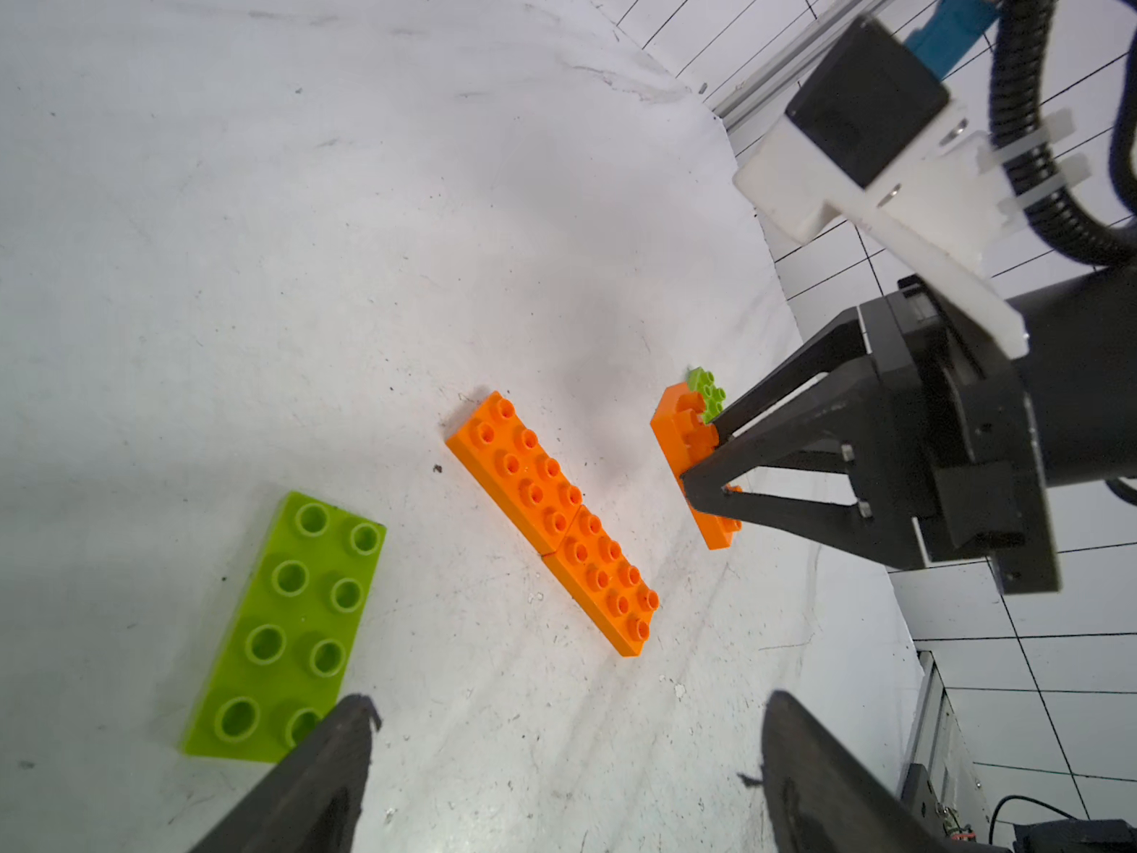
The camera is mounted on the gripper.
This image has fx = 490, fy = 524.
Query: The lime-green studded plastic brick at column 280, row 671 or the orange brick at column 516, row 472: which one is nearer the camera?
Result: the lime-green studded plastic brick
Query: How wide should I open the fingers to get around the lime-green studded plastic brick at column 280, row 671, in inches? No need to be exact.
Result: approximately 1 inch
